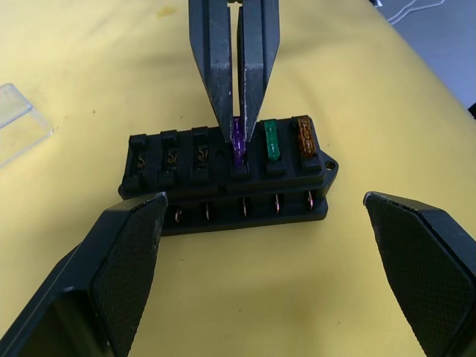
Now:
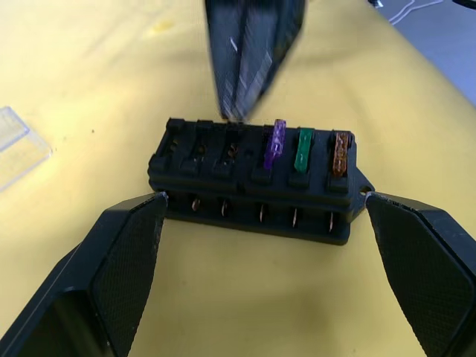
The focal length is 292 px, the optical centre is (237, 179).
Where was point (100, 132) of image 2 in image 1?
[101, 112]
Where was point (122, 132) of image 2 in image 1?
[123, 114]
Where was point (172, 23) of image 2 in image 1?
[174, 9]
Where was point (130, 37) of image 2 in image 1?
[132, 21]
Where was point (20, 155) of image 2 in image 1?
[22, 132]
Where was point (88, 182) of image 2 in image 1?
[89, 160]
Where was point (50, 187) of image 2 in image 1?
[51, 164]
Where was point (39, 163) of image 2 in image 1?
[40, 140]
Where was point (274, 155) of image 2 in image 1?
moved
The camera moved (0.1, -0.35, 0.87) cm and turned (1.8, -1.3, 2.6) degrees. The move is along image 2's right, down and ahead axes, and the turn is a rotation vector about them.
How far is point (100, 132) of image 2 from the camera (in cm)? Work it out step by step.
Match in image 1: (101, 112)
Lens distortion: small
Without the rotation = (101, 112) rotated by (-1.8, 1.3, -2.6) degrees = (107, 128)
Parallax in x = 107 − 100 = 7 px, too small to triangulate
Depth ≈ 18.6 cm
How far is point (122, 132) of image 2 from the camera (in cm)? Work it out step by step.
Match in image 1: (123, 114)
Lens distortion: small
Without the rotation = (123, 114) rotated by (-1.8, 1.3, -2.6) degrees = (129, 129)
Parallax in x = 129 − 122 = 7 px, too small to triangulate
Depth ≈ 18.3 cm
